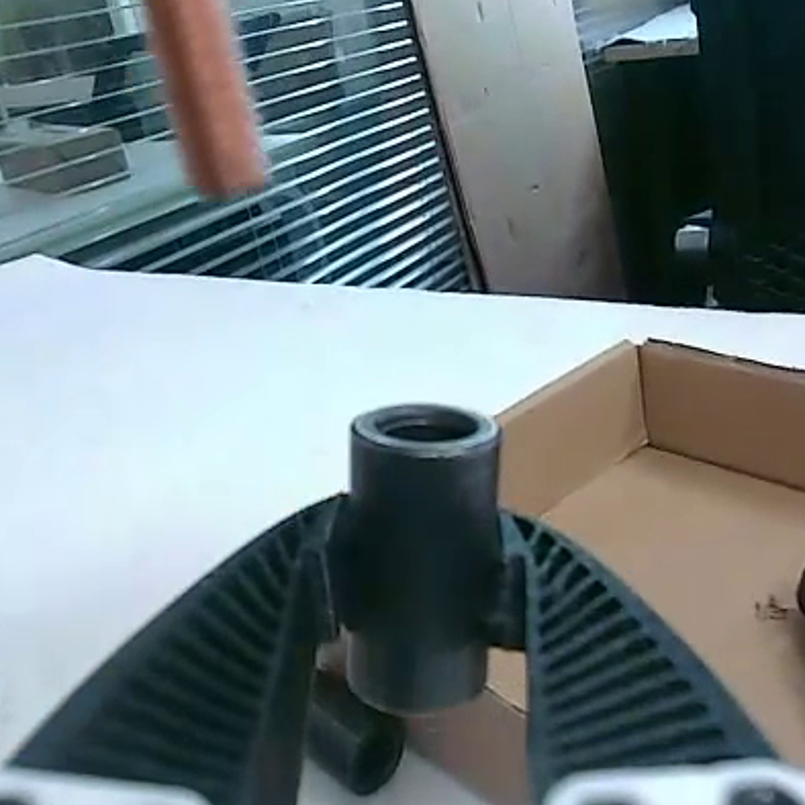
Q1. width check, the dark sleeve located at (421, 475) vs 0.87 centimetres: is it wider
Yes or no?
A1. Yes

